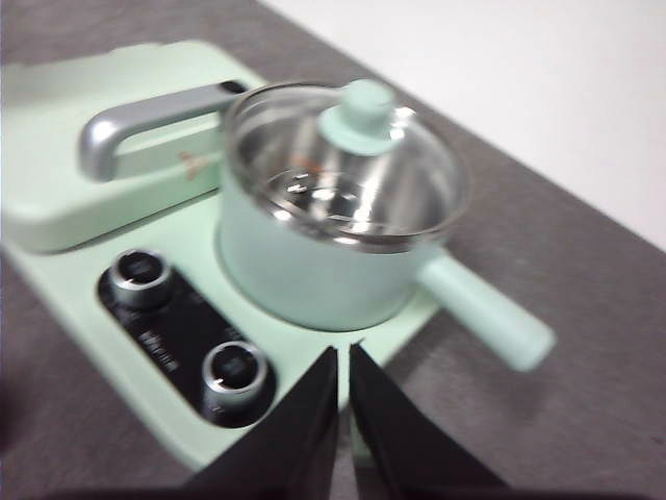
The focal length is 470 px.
Prompt: Still short of the mint-green small steamer seen at (303,271) after the jaws advance 10 cm straight ahead?
Response: Yes

Prompt: Q: lateral offset of the mint-green small steamer seen at (303,271) from the end effector's fingertips. Reply in plain English.
Response: In the left-right direction, the mint-green small steamer seen at (303,271) is displaced from the claw by 2.2 cm left.

